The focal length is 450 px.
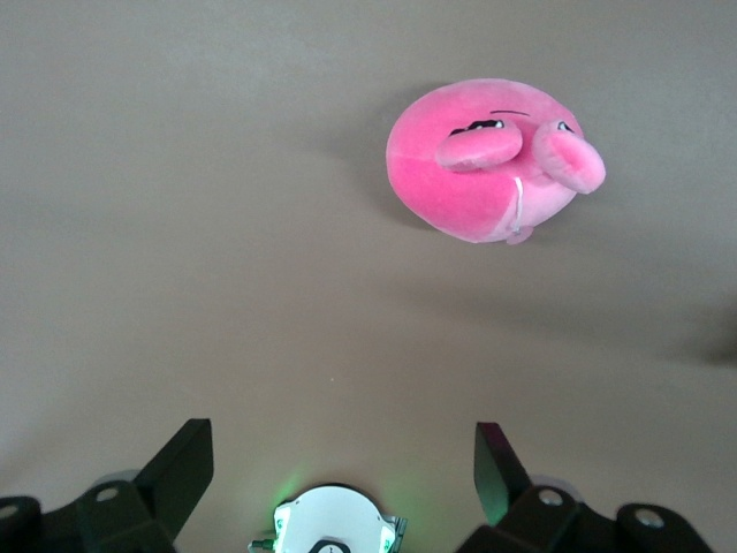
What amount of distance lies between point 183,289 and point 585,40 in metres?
0.528

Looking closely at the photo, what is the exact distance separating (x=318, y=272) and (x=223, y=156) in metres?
0.170

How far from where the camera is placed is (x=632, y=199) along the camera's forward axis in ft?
1.592

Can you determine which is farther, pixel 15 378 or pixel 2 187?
pixel 15 378

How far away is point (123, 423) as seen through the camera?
2.108 feet

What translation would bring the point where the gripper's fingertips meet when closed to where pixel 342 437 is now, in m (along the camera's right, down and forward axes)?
(-0.031, 0.155, 0.457)

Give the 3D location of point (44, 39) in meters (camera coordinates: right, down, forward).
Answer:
(-0.350, -0.258, 0.474)

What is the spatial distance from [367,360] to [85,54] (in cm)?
47.0

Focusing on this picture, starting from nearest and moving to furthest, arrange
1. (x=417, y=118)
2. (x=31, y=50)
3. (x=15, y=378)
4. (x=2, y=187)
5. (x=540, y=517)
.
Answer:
(x=540, y=517) → (x=417, y=118) → (x=31, y=50) → (x=2, y=187) → (x=15, y=378)

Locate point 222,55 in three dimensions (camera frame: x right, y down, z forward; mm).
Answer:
(-157, -237, 466)

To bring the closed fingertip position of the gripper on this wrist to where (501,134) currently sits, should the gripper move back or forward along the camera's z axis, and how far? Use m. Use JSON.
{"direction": "forward", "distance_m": 0.144}

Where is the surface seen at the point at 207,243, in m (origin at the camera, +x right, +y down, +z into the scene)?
(-0.198, -0.046, 0.538)

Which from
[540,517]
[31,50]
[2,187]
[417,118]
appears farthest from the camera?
[2,187]

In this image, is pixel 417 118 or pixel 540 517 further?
pixel 417 118

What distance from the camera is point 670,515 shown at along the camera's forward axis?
96 millimetres

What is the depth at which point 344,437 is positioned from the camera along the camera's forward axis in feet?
2.039

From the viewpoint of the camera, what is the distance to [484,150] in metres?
0.309

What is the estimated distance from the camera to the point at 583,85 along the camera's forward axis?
451 millimetres

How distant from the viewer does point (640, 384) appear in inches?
22.05

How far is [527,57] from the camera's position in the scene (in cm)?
44.6

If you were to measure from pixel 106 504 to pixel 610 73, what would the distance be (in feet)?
1.724

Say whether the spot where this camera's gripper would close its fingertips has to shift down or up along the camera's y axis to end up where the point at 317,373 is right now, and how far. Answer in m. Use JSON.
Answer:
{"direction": "down", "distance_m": 0.059}

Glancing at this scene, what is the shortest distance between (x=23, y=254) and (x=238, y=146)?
0.323 metres

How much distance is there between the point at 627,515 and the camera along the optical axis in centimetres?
9.9

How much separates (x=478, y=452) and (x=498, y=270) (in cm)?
39.8

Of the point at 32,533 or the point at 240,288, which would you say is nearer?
the point at 32,533

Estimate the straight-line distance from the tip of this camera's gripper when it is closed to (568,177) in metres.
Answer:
0.260
